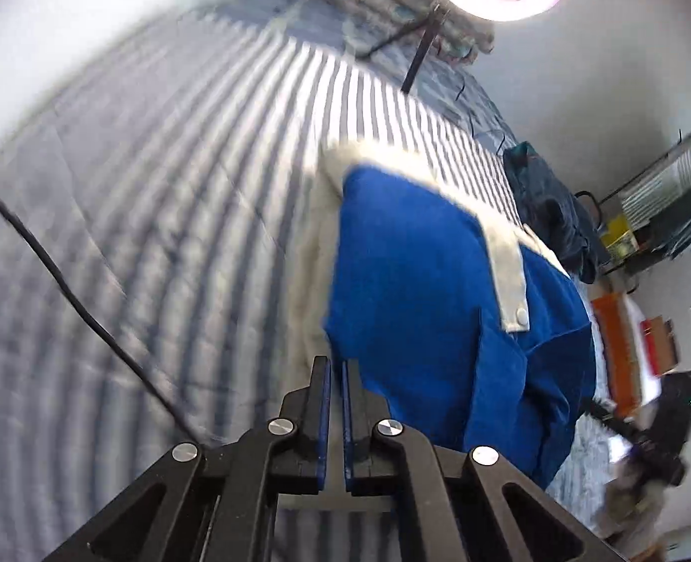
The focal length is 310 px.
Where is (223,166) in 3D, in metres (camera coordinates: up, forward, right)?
(0.087, 0.206, -0.090)

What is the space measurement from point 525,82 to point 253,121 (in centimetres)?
175.4

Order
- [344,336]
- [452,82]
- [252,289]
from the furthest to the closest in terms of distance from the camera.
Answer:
[452,82], [252,289], [344,336]

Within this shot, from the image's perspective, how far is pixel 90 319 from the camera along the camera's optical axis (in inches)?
4.67

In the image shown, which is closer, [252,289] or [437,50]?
[252,289]

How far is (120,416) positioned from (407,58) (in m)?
0.932

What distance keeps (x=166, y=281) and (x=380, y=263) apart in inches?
4.69

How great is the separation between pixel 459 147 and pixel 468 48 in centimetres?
75.3

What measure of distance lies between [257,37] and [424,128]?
11.89 inches

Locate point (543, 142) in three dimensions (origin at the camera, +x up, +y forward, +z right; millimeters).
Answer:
(903, 1529, 1290)

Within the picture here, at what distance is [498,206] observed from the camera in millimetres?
452

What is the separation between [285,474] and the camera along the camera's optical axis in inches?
2.37

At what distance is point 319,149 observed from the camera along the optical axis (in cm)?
27.2

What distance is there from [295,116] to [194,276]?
0.207 metres

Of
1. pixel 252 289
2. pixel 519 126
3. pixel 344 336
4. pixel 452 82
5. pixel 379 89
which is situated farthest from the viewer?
pixel 519 126

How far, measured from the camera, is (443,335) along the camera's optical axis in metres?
0.154

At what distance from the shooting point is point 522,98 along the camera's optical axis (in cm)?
131.7

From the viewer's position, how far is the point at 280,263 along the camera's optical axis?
0.197 m

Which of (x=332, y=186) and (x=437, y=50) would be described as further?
(x=437, y=50)

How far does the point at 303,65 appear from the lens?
0.348 meters

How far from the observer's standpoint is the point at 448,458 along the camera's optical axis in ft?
0.216

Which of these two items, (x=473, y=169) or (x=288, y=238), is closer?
(x=288, y=238)

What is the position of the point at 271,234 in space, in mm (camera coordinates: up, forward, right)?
(32, 203, -50)
